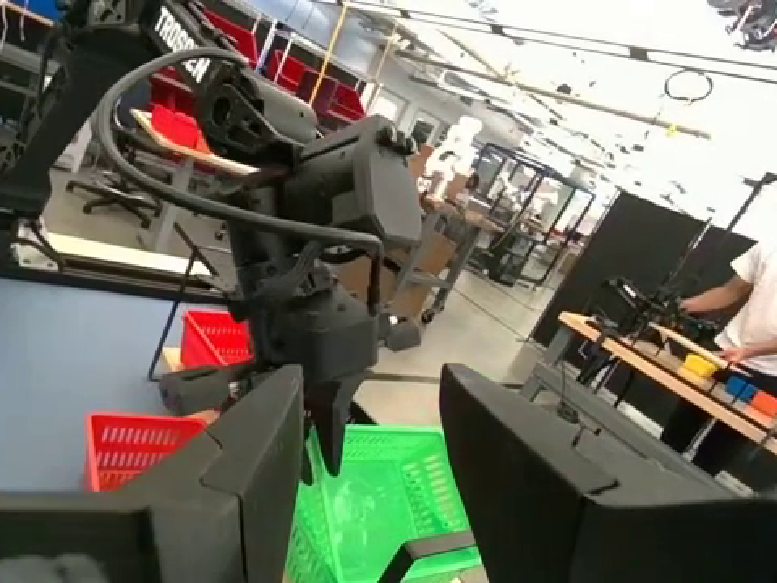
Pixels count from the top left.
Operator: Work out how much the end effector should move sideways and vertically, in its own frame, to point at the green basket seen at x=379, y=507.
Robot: Right: 4.2 centimetres; down: 28.6 centimetres.
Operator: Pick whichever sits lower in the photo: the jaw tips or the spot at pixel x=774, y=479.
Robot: The spot at pixel x=774, y=479.
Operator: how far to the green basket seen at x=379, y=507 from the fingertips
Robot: About 39.8 centimetres.
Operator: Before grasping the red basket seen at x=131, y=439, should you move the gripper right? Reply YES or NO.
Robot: NO.
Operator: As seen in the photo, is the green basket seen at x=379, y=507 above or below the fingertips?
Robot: Below.
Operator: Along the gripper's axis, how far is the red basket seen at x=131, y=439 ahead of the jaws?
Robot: About 27.9 centimetres.
